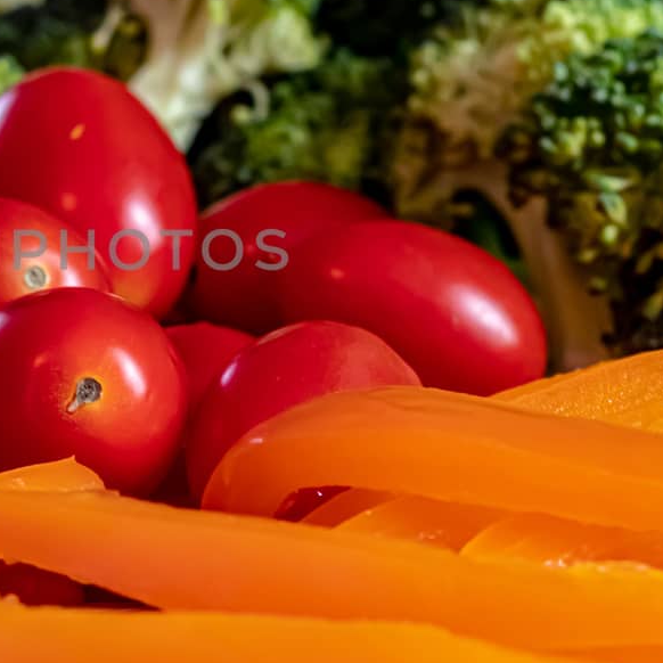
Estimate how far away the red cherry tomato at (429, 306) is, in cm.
36.0
